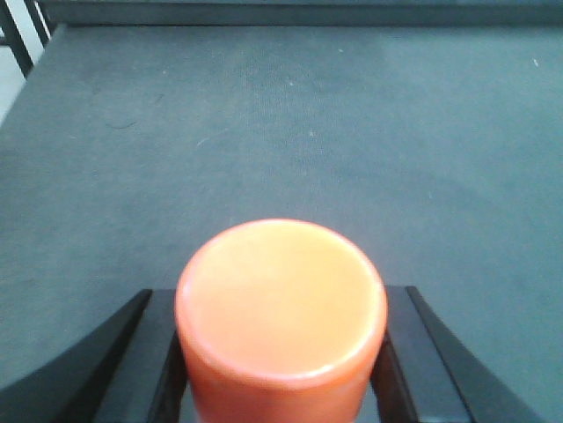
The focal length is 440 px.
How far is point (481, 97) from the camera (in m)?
0.645
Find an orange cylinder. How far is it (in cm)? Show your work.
Position in the image: (282, 304)
Edge pixels: (177, 321), (385, 321)
Span in the image = 385 - 177 = 208 px
Physical span: about 4.5 cm
Depth = focal length * physical span / span in the image = 440 * 4.5 / 208 = 9.5 cm
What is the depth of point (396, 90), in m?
0.657
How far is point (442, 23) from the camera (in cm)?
78.6
